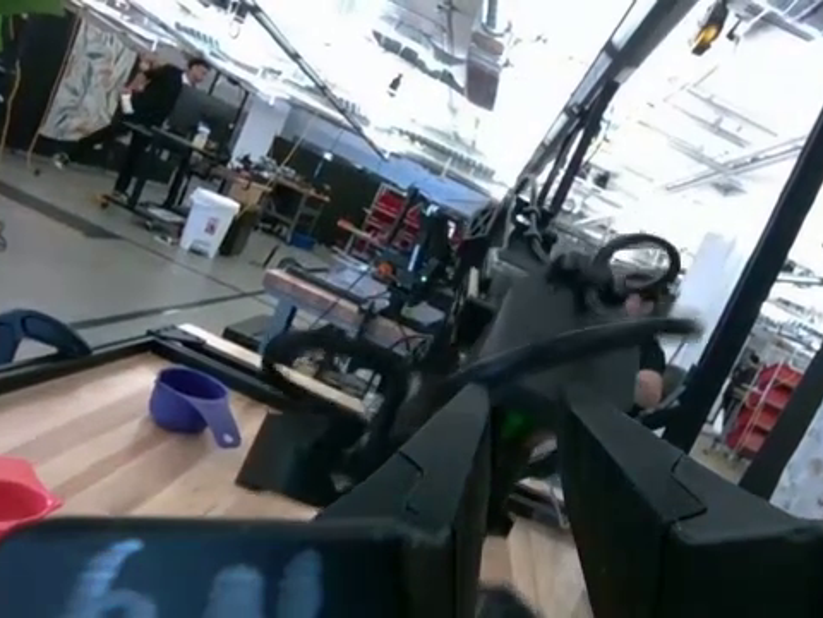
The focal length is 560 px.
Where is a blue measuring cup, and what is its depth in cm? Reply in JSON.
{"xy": [191, 400], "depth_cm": 58.1}
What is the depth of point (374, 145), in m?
5.441
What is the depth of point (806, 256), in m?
4.949
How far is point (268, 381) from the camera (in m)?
0.798
